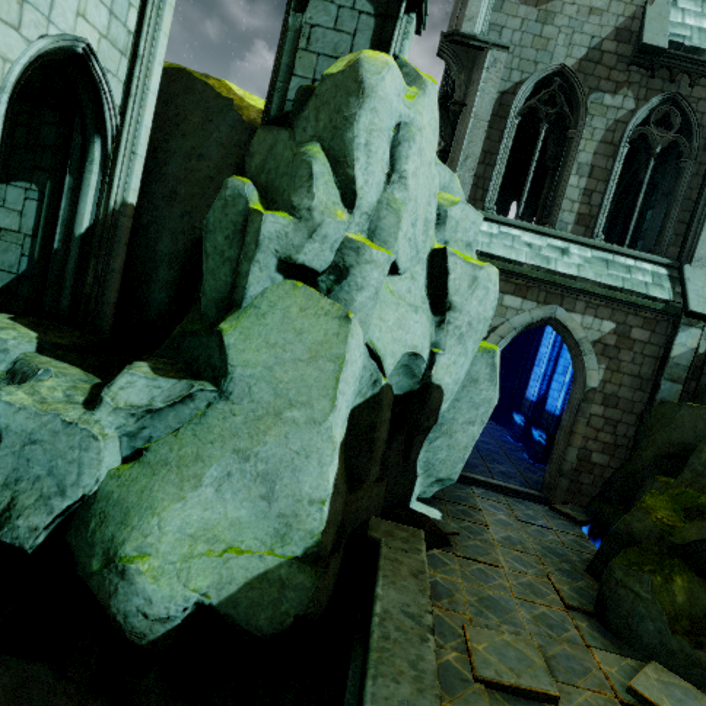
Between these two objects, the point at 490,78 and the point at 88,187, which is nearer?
the point at 88,187

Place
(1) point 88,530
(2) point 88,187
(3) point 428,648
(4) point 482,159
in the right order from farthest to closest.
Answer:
(4) point 482,159
(2) point 88,187
(1) point 88,530
(3) point 428,648

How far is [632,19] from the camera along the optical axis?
1264cm

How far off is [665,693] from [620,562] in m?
2.09

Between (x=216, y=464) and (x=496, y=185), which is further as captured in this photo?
(x=496, y=185)

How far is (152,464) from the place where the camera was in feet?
20.2

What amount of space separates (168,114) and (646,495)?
501 inches

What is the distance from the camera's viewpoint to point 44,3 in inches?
270

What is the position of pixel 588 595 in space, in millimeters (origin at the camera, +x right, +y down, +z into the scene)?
(4320, 4453, 8141)

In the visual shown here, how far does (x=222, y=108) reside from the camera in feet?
32.0

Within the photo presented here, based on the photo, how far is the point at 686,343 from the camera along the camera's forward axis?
12.0 m

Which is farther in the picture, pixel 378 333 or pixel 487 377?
pixel 487 377

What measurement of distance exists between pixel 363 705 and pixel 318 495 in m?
2.44

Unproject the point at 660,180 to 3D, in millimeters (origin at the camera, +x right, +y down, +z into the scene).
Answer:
(10382, -5826, 15338)

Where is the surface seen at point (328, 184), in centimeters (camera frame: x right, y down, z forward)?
(-33, -240, 680)

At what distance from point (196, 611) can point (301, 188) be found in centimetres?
569

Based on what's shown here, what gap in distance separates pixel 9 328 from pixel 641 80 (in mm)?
16020

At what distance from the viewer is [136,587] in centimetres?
551

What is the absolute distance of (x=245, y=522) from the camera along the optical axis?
596cm

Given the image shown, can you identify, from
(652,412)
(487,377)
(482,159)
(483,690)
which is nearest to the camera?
(483,690)

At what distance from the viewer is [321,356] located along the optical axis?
6393 mm

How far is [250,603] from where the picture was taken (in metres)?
5.61

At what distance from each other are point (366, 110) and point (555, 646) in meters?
8.20
